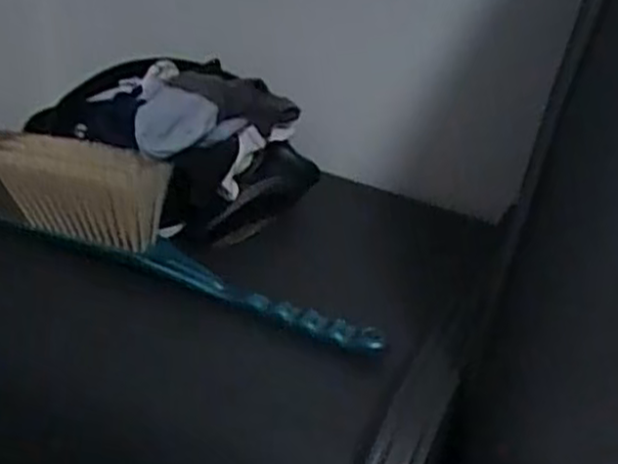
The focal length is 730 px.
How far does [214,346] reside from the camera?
630 mm

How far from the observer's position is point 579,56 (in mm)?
392

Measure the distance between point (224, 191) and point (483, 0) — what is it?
1.067 feet

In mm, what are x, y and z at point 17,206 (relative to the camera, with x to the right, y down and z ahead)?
(-259, -23, 650)

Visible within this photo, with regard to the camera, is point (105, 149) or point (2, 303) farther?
point (2, 303)

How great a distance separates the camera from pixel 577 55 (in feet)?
1.286

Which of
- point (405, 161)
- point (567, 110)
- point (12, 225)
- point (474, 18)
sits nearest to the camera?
point (567, 110)

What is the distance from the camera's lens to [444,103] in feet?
3.330

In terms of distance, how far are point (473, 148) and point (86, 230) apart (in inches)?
26.92

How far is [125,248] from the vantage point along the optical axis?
2.043 feet

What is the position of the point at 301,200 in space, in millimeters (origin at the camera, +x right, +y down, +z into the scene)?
(-7, -32, 733)

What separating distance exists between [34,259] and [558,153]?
474mm

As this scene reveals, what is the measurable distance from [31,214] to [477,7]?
0.477m

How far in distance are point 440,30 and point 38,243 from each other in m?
0.467

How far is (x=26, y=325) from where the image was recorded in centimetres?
69.8

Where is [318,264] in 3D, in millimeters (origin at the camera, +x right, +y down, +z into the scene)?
(9, 32, 704)

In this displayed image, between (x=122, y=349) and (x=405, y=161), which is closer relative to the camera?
(x=122, y=349)

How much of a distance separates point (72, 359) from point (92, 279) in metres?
0.089

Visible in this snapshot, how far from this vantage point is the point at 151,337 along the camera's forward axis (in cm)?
65.4

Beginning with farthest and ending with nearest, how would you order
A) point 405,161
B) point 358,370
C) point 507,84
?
point 405,161
point 507,84
point 358,370

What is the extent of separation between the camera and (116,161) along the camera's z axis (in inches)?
23.81

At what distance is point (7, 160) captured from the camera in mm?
624

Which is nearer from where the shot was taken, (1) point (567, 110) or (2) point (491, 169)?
(1) point (567, 110)
